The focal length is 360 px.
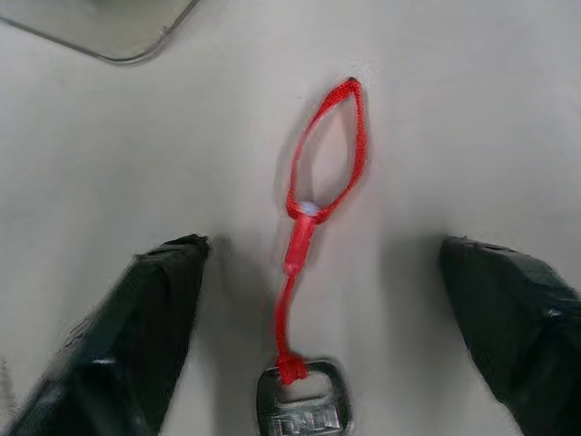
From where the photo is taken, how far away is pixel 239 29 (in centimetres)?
13.8

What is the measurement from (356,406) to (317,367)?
1.3cm

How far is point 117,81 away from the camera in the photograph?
13.5 cm

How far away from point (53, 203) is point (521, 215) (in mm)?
148

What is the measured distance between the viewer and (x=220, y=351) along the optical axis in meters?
0.095

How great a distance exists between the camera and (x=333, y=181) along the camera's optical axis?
11.0 cm

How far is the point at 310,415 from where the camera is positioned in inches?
3.47

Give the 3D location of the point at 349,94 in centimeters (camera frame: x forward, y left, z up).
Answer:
(11.8, -2.1, 4.0)

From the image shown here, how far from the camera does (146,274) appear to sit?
0.071 metres

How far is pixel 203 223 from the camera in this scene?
0.361ft

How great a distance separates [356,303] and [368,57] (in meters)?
0.086

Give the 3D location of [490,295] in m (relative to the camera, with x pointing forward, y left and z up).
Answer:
(0.075, -0.043, -0.016)

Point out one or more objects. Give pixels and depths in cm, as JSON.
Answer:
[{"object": "grey key", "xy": [300, 410], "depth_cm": 8.9}, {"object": "red keychain", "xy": [313, 209], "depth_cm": 10.1}]

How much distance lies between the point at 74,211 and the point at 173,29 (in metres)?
0.080

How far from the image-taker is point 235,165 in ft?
0.381

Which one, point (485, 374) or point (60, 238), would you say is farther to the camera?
point (60, 238)
